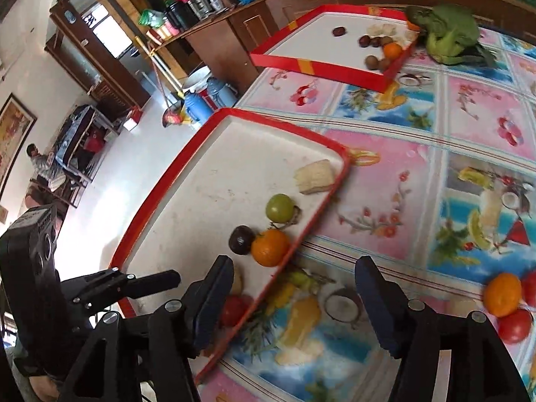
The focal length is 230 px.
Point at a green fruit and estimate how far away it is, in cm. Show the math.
Pixel: (281, 207)
Edge pixels: (265, 208), (294, 208)
Size in pixels = 294 − 265 = 29 px
Actual size ≈ 2.7 cm
Depth = focal length × actual size / size in pixels = 230 × 2.7 / 29 = 21.4 cm
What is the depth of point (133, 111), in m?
2.558
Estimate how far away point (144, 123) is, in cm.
240.8
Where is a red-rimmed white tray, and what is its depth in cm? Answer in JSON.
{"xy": [243, 158], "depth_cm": 28.3}
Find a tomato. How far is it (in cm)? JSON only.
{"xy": [235, 308], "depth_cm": 18.3}
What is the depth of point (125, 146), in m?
2.339
